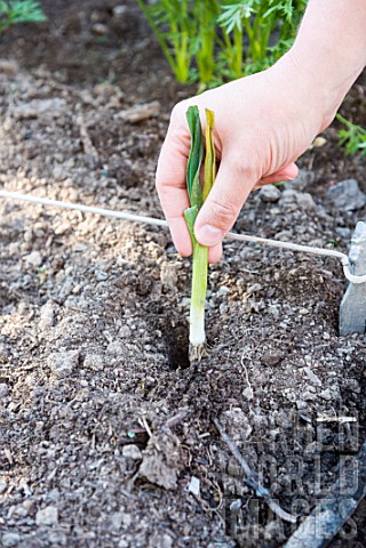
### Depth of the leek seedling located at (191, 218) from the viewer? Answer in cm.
About 67.3 centimetres.

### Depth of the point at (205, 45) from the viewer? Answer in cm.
About 94.1 centimetres.

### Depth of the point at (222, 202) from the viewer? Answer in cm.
About 65.7 centimetres.

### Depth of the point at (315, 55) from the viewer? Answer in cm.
About 66.9 centimetres.

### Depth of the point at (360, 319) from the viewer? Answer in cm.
About 72.3 centimetres.

